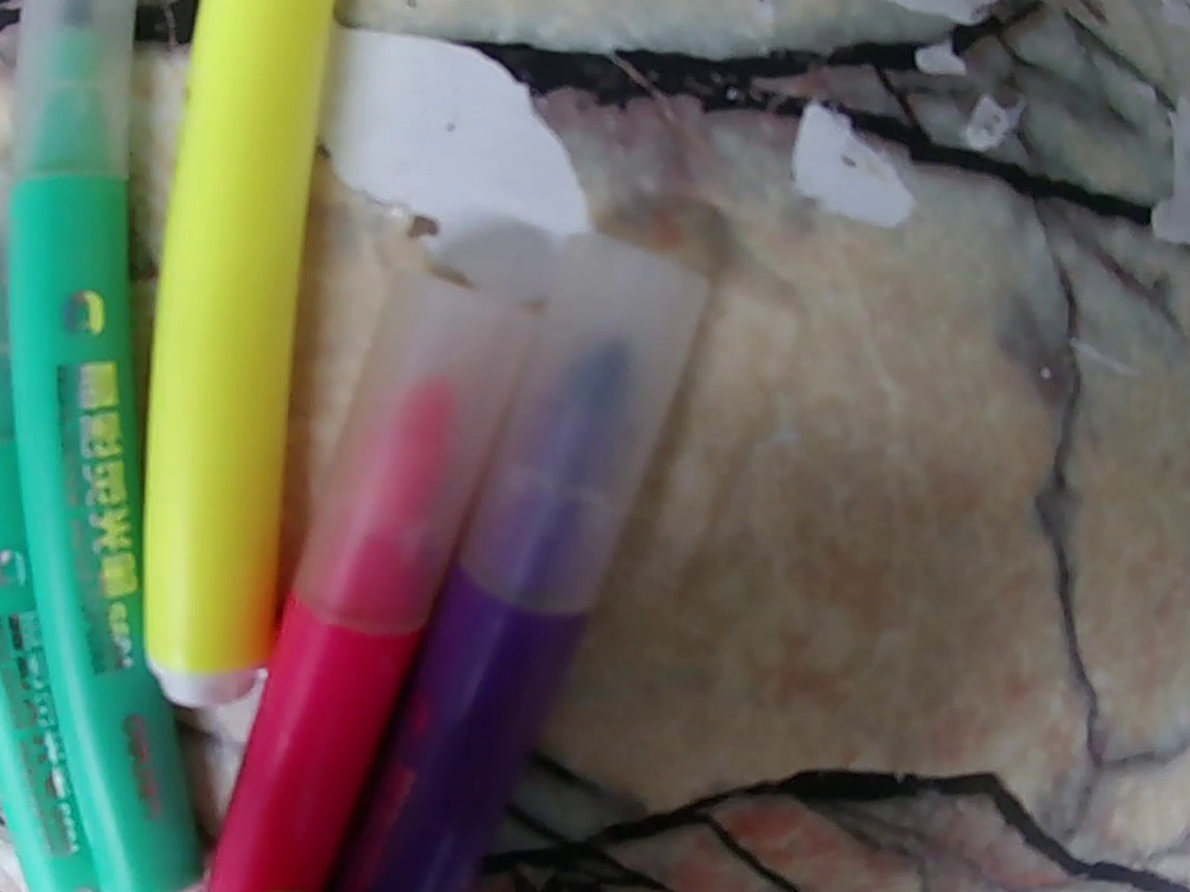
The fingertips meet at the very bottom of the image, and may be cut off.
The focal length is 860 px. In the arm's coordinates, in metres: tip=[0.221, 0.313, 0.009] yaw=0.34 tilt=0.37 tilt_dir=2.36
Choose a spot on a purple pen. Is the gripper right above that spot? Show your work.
Purple pen: pixel (463, 723)
Going straight down, the gripper lands at: (491, 865)
Offset right in the image ≈ -0.002 m
Offset up in the image ≈ 0.020 m
Image right, in the arm's axes = (cos(yaw), sin(yaw)) = (cos(0.34), sin(0.34)) = (0.943, 0.333)
Image up, in the arm's axes = (-sin(yaw), cos(yaw)) = (-0.333, 0.943)
Move = offset right · image right + offset up · image up = -0.002 · (0.943, 0.333) + 0.020 · (-0.333, 0.943) = (-0.009, 0.018) m
New position = tip + move = (0.221, 0.313) + (-0.009, 0.018) = (0.212, 0.331) m
Length of the move = √((-0.009)² + 0.018²) = 0.02012 m
Lined up (within 0.02 m)? 0.02012 ≥ 0.02, so no
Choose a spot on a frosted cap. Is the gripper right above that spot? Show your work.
Frosted cap: pixel (616, 393)
Going straight down, the gripper lands at: (491, 865)
Offset right in the image ≈ 0.012 m
Offset up in the image ≈ 0.053 m
Image right, in the arm's axes = (cos(yaw), sin(yaw)) = (cos(0.34), sin(0.34)) = (0.943, 0.333)
Image up, in the arm's axes = (-sin(yaw), cos(yaw)) = (-0.333, 0.943)
Move = offset right · image right + offset up · image up = 0.012 · (0.943, 0.333) + 0.053 · (-0.333, 0.943) = (-0.006, 0.054) m
New position = tip + move = (0.221, 0.313) + (-0.006, 0.054) = (0.215, 0.367) m
Length of the move = √((-0.006)² + 0.054²) = 0.054 m
Lined up (within 0.02 m)? 0.054 ≥ 0.02, so no
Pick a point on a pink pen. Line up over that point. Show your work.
Pink pen: pixel (310, 749)
Going straight down, the gripper lands at: (491, 865)
Offset right in the image ≈ -0.019 m
Offset up in the image ≈ 0.015 m
Image right, in the arm's axes = (cos(yaw), sin(yaw)) = (cos(0.34), sin(0.34)) = (0.943, 0.333)
Image up, in the arm's axes = (-sin(yaw), cos(yaw)) = (-0.333, 0.943)
Move = offset right · image right + offset up · image up = -0.019 · (0.943, 0.333) + 0.015 · (-0.333, 0.943) = (-0.023, 0.008) m
New position = tip + move = (0.221, 0.313) + (-0.023, 0.008) = (0.198, 0.321) m
Length of the move = √((-0.023)² + 0.008²) = 0.024 m
Already lined up (within 0.02 m)? 0.024 ≥ 0.02, so no
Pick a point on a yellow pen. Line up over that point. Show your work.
Yellow pen: pixel (233, 291)
Going straight down, the gripper lands at: (491, 865)
Offset right in the image ≈ -0.026 m
Offset up in the image ≈ 0.064 m
Image right, in the arm's axes = (cos(yaw), sin(yaw)) = (cos(0.34), sin(0.34)) = (0.943, 0.333)
Image up, in the arm's axes = (-sin(yaw), cos(yaw)) = (-0.333, 0.943)
Move = offset right · image right + offset up · image up = -0.026 · (0.943, 0.333) + 0.064 · (-0.333, 0.943) = (-0.046, 0.052) m
New position = tip + move = (0.221, 0.313) + (-0.046, 0.052) = (0.175, 0.365) m
Length of the move = √((-0.046)² + 0.052²) = 0.069 m
Already lined up (within 0.02 m)? 0.069 ≥ 0.02, so no
